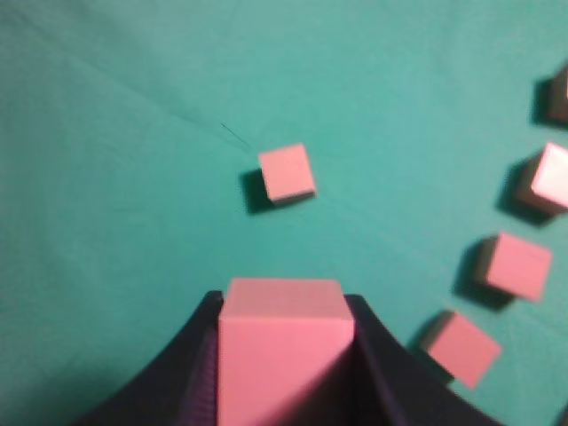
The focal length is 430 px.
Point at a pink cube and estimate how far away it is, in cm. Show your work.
Position in the image: (454, 342)
Endpoints: (445, 369), (476, 327)
Size in the image = sqrt((476 - 445)^2 + (369 - 327)^2) = 52 px
Real size ≈ 3.0 cm
Depth = focal length * real size / size in the image = 430 * 3.0 / 52 = 24.8 cm
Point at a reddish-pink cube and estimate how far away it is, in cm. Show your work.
Position in the image: (543, 188)
Endpoints: (542, 151), (542, 209)
Size in the image = 209 - 151 = 58 px
Real size ≈ 3.9 cm
Depth = focal length * real size / size in the image = 430 * 3.9 / 58 = 28.9 cm
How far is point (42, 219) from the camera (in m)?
0.321
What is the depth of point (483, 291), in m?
0.285
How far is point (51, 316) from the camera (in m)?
0.310
